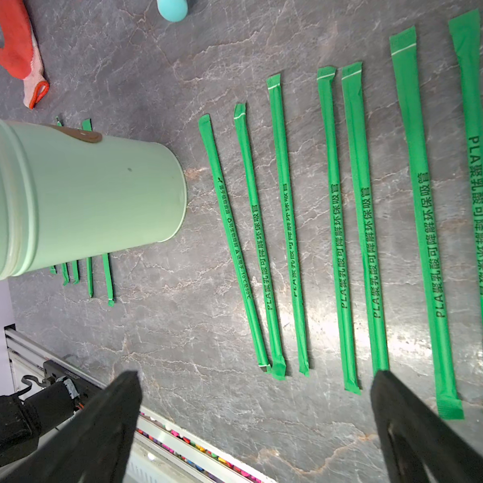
The mint-green cup lies roughly 179mm from the fingertips.
